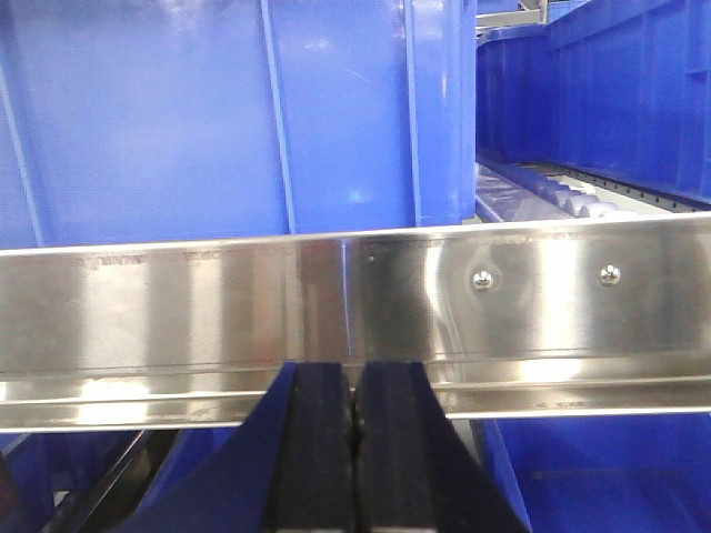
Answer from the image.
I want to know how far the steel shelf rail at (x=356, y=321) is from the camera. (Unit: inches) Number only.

10.4

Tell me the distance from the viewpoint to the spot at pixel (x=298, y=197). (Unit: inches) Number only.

10.9

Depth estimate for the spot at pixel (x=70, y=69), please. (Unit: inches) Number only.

10.7

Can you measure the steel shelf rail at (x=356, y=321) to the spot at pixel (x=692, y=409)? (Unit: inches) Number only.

6.3

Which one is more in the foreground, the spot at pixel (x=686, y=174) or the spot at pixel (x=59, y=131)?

spot at pixel (x=59, y=131)

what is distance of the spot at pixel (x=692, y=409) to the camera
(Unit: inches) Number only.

10.1

